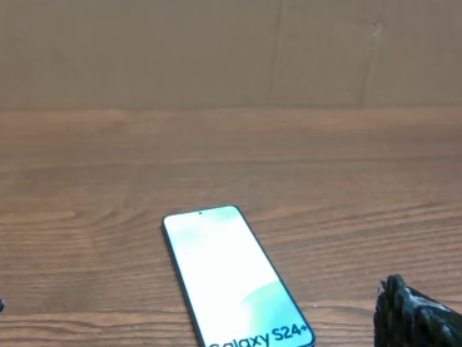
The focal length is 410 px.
Query: Tell the distance of the fingers tips to the phone at <254, 332>. I need it in centimetres. Just the number.
Result: 19.9
